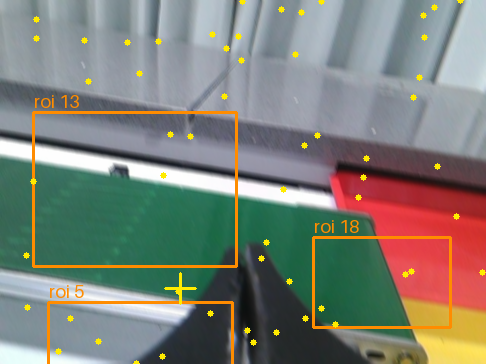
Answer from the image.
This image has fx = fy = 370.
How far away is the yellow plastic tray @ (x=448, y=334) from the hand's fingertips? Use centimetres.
29.1 centimeters.
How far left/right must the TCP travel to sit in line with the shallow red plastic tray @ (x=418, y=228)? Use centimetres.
22.9 centimeters right.
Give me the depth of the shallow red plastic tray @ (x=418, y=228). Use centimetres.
48.9 centimeters.
